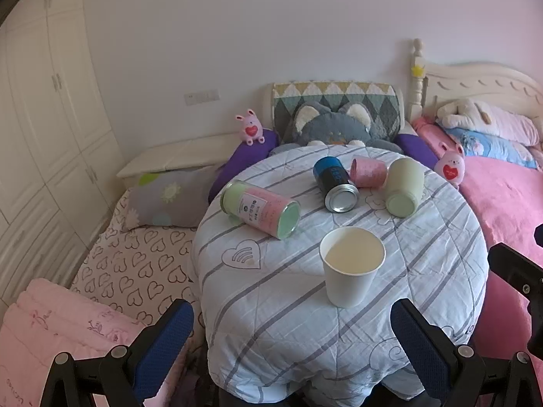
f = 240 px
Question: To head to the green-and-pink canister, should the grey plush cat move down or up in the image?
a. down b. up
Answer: a.

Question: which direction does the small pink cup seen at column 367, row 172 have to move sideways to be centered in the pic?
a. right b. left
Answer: b.

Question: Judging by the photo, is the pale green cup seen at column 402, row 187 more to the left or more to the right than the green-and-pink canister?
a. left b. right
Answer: b.

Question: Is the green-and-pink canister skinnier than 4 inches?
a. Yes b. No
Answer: a.

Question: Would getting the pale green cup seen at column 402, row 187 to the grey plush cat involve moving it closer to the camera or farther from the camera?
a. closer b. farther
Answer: b.

